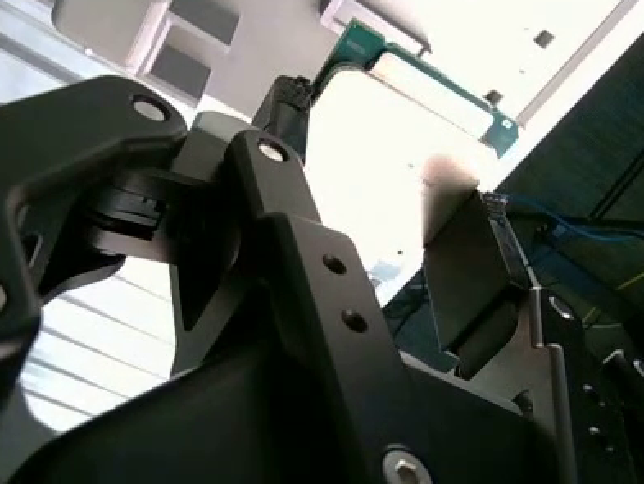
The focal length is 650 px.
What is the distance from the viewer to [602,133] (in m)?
1.270

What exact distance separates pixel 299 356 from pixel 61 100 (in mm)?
54

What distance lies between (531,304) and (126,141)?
0.260 ft

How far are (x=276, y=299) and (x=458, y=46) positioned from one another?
0.292 metres

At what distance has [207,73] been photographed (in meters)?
0.350

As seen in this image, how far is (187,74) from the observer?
13.27 inches

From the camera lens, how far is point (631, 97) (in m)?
1.228

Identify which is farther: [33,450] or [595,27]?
[595,27]

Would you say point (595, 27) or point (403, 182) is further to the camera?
point (595, 27)

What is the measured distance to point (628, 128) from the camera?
1.264 metres

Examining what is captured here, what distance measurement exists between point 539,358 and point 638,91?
128.0 cm

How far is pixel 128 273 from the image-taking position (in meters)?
0.452

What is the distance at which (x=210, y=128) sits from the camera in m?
0.123

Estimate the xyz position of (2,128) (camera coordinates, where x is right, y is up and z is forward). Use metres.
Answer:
(-0.042, 0.015, 0.087)

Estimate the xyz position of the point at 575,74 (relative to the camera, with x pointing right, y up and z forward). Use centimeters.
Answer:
(13.9, 9.1, 35.9)

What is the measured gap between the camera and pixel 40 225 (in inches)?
3.45

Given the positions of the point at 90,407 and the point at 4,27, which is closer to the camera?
the point at 4,27

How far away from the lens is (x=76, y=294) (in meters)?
0.462

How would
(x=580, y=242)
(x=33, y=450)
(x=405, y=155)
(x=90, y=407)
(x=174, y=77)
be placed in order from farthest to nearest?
(x=580, y=242) → (x=90, y=407) → (x=174, y=77) → (x=405, y=155) → (x=33, y=450)

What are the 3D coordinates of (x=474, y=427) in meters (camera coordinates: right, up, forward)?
(0.022, -0.026, 0.090)

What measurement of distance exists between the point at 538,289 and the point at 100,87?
0.290 feet

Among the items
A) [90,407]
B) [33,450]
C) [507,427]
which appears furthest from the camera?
[90,407]
